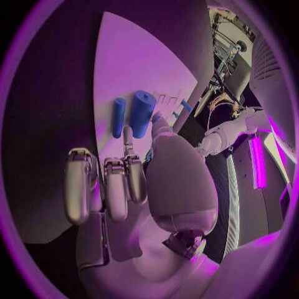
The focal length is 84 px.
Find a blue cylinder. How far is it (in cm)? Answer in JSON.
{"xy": [141, 112], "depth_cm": 11.0}
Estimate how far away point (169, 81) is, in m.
0.15
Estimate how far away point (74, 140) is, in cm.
8.5
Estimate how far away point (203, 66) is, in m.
0.22
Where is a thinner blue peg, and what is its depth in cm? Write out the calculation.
Location: (119, 117)
Edges: (116, 137), (120, 98)
Size in the image = √((120 - 116)² + (137 - 98)²) = 39 px
True size ≈ 4.8 cm
Distance from the camera = focal length · true size / size in the image = 84 · 4.8 / 39 = 10.3 cm
